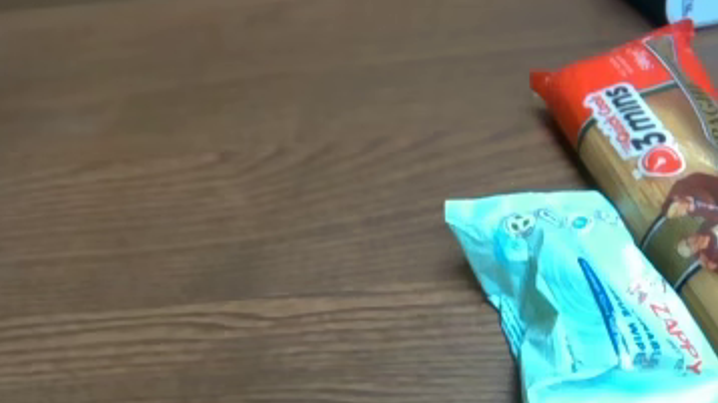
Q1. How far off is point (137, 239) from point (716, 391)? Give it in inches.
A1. Roughly 11.0 in in a straight line.

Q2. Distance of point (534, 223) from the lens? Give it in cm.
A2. Roughly 28.1 cm from the viewpoint.

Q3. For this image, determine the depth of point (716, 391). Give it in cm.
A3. I'd estimate 22.6 cm.

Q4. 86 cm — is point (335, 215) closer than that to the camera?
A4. yes

